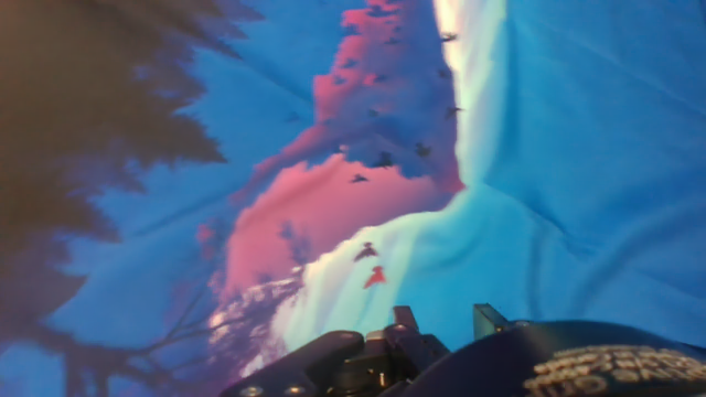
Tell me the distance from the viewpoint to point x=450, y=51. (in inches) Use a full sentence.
The z-distance from the camera to point x=450, y=51 is 17.9 inches.
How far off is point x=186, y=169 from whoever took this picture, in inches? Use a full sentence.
From where the picture was taken, point x=186, y=169 is about 14.0 inches away.
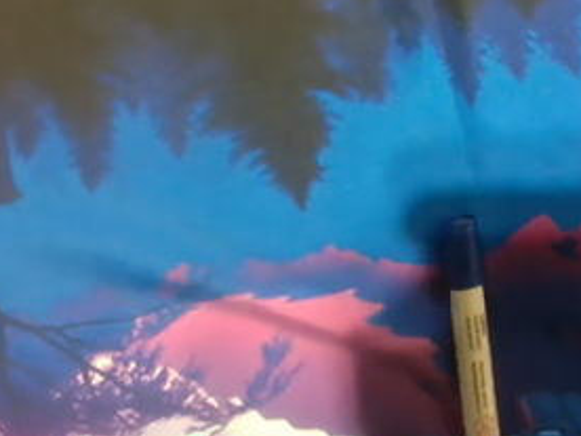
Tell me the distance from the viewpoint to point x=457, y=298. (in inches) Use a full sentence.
The z-distance from the camera to point x=457, y=298 is 16.4 inches.
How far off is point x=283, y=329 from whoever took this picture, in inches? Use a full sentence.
From where the picture was taken, point x=283, y=329 is about 17.0 inches away.
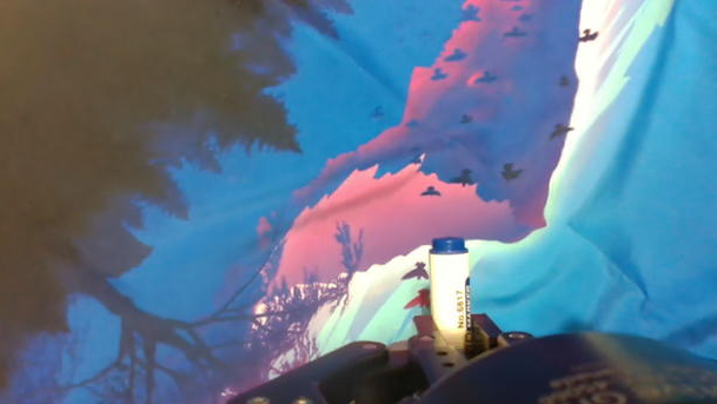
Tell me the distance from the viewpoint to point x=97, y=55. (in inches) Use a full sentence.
The z-distance from the camera to point x=97, y=55 is 14.9 inches.
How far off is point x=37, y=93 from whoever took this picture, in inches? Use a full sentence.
From where the picture was taken, point x=37, y=93 is about 14.6 inches away.
